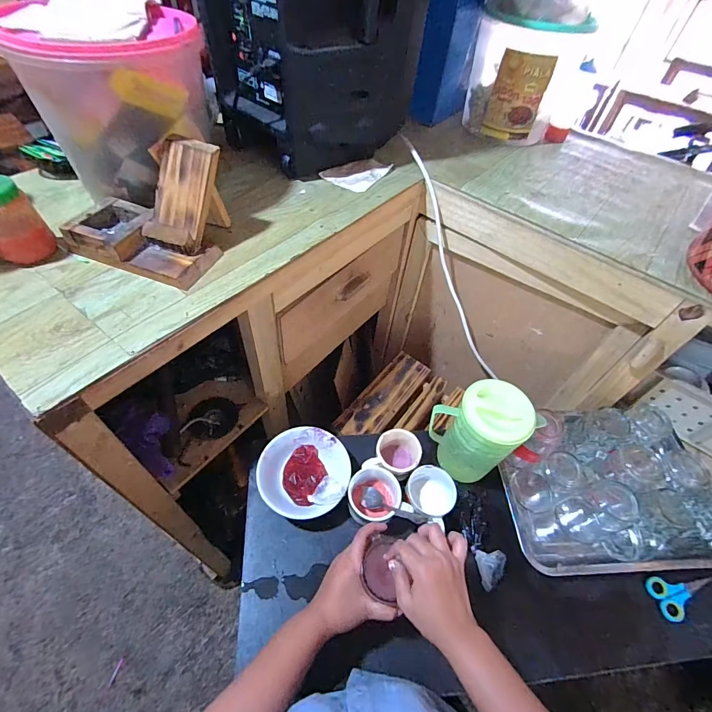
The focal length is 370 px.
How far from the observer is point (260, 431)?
956mm

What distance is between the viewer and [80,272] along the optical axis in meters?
0.537

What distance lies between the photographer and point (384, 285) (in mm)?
980

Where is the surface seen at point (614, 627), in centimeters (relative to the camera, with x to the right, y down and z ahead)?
(41.0, 43.2, 59.2)

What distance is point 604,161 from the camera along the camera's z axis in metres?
0.927

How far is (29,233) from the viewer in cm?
51.9

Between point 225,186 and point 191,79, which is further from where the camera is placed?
point 225,186

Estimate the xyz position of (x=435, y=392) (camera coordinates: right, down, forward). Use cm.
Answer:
(20.3, 9.3, 95.8)

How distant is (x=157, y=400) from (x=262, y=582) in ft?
1.191

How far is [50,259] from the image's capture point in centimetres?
55.5

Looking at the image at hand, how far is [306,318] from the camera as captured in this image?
723 mm

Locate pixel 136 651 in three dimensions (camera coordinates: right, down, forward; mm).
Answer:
(-643, 866, 1093)

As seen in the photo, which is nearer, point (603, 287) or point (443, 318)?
point (603, 287)

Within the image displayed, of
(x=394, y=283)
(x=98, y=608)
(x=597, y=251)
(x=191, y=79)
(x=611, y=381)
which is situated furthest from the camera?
(x=98, y=608)

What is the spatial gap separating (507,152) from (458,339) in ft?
1.568

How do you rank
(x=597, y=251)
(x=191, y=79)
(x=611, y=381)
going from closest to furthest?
(x=191, y=79)
(x=597, y=251)
(x=611, y=381)

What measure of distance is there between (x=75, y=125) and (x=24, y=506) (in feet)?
4.498

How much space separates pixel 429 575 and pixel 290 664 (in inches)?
7.15

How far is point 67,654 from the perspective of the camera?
107.6cm

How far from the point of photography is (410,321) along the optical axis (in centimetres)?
108.3

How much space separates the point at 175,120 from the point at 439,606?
0.748 metres

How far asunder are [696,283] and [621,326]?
131 mm

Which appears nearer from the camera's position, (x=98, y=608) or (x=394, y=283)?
(x=394, y=283)
